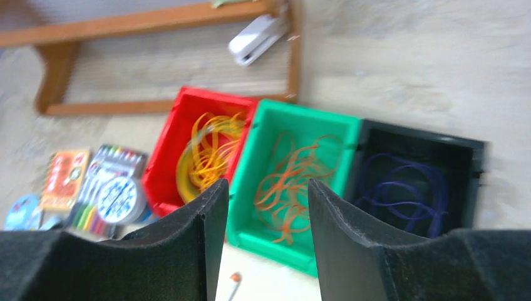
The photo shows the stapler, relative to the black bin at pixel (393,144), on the left.
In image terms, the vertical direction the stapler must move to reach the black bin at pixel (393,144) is down.
